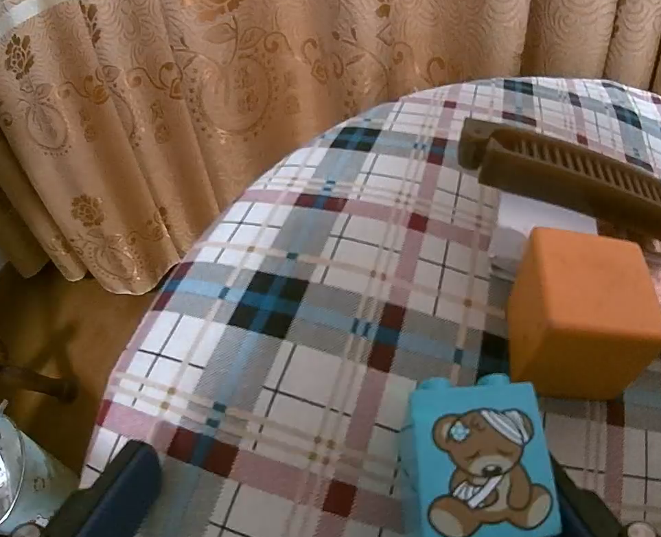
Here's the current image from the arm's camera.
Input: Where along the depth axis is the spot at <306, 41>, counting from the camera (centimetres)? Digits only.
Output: 46.4
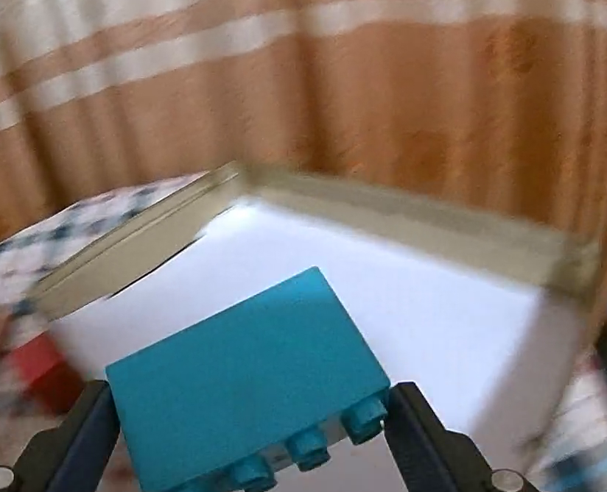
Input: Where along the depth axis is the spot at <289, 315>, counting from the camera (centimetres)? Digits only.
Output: 11.1
